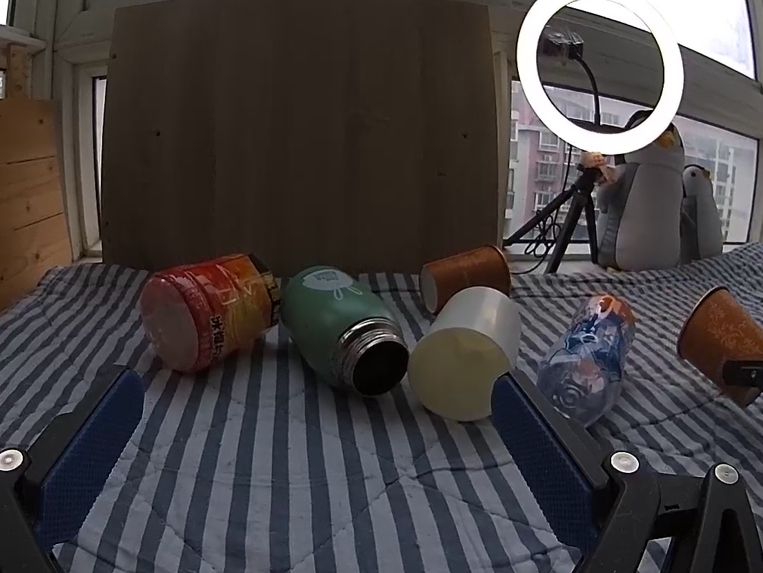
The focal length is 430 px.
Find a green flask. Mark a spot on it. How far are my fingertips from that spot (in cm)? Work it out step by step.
Where the fingertips would meet: at (317, 354), depth ≈ 13.1 cm
Green flask: at (341, 324), depth ≈ 29.5 cm
Forward = object depth - fingertip depth = 29.5 - 13.1 = 16.4 cm
Right of the fingertips ≈ 1.6 cm
Down from the fingertips ≈ 2.2 cm
Total distance = sqrt(forward^2 + right^2 + down^2) = sqrt(16.4^2 + 1.6^2 + 2.2^2) = 16.6 cm
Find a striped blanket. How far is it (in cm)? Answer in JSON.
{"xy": [288, 497], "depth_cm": 20.3}
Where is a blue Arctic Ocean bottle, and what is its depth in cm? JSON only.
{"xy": [584, 357], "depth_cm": 23.2}
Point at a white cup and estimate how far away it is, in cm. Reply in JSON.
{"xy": [467, 352], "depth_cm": 25.7}
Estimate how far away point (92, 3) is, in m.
0.539
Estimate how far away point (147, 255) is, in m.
0.552
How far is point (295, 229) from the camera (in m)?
0.548
